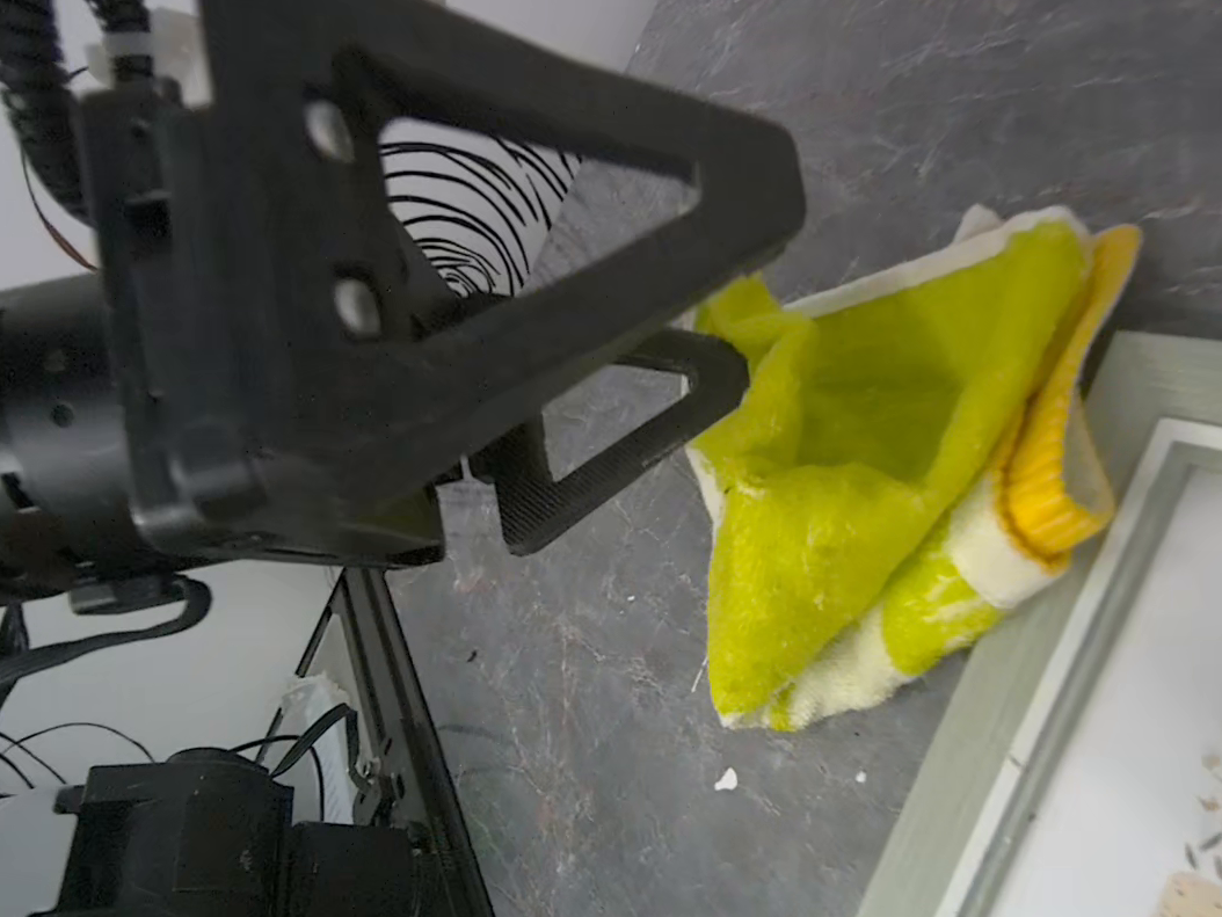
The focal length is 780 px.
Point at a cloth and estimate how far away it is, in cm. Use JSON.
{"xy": [907, 492], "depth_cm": 18.0}
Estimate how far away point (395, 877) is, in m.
0.379
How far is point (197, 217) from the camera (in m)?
0.093
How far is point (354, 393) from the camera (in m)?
0.094
